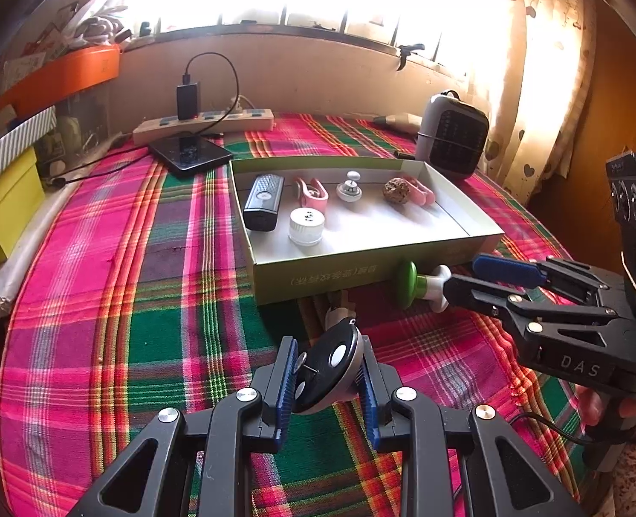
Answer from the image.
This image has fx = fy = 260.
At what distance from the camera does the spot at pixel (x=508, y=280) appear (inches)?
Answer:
6.2
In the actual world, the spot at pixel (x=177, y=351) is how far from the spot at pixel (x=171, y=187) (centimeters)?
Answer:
19.6
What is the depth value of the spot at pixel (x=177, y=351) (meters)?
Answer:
0.130
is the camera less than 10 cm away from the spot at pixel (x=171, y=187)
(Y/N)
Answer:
N
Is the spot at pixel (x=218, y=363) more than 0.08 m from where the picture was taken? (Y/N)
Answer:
Y
